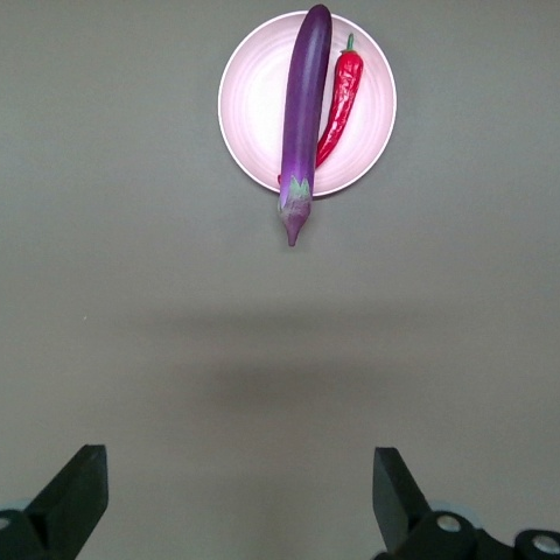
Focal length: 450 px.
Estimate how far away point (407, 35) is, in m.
0.505
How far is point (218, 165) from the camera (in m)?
0.537
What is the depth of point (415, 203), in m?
0.531
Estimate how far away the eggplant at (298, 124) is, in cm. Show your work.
True span ~ 3.8 cm
Edges: (283, 123), (319, 127)
Span in the image = sqrt((319 - 283)**2 + (127 - 123)**2) = 36 px
Depth = focal length * true span / span in the image = 450 * 3.8 / 36 = 47.5 cm
